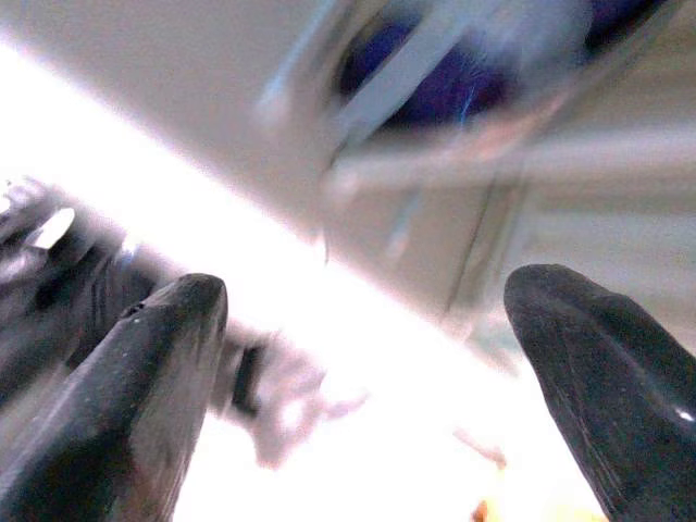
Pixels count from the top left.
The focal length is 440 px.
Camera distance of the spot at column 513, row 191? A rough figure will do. 37 centimeters
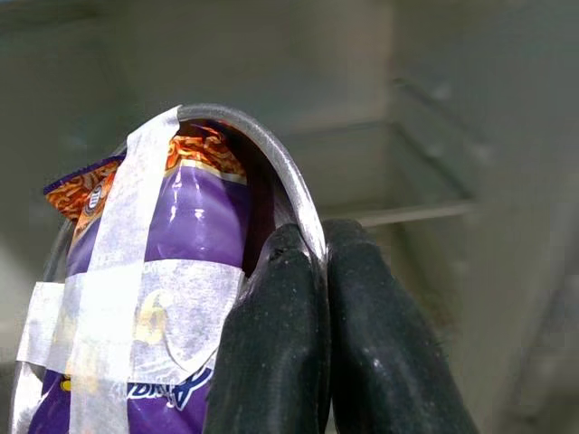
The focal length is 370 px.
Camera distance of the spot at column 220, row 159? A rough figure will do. 13 centimeters
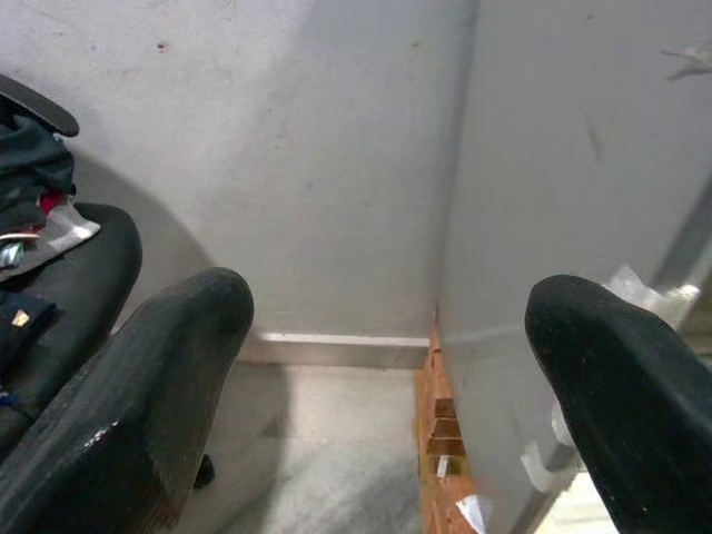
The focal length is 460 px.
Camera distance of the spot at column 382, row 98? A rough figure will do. 64 centimeters
